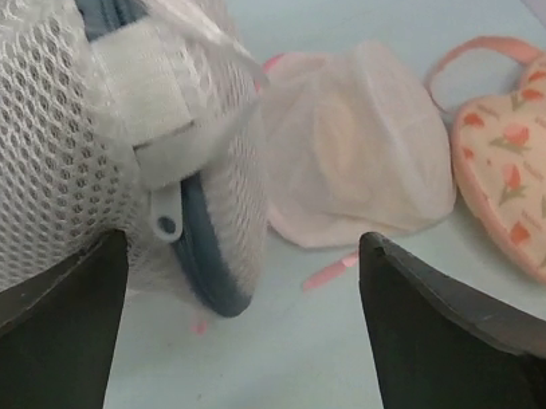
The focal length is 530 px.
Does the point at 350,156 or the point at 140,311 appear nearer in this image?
the point at 140,311

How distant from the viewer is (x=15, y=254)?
5.56 inches

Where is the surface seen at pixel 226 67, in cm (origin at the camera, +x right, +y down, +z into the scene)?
(-1.1, -3.2, 12.3)

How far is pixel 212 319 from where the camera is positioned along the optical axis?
37.4 cm

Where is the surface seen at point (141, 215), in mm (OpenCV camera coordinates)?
(-35, 3, 137)

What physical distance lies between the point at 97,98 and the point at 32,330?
0.05 metres

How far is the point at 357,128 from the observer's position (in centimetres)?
39.3

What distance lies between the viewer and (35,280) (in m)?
0.10

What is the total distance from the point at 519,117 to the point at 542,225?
0.337 feet

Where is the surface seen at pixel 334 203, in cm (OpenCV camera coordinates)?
(4.5, -0.1, 39.6)

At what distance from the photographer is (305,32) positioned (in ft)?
1.68

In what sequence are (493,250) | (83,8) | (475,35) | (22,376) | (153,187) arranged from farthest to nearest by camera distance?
(475,35)
(493,250)
(153,187)
(83,8)
(22,376)

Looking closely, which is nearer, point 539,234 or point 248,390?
point 248,390

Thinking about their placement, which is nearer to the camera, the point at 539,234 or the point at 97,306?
the point at 97,306

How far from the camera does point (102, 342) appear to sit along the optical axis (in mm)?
123

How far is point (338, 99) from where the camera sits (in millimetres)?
407

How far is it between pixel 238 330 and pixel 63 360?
11.21 inches

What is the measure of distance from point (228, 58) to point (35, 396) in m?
0.08

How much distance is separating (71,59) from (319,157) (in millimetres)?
302

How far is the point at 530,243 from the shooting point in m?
0.42

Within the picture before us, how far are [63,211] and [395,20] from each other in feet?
1.65

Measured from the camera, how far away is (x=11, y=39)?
0.362ft

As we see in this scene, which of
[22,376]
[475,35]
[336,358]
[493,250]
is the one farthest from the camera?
[475,35]
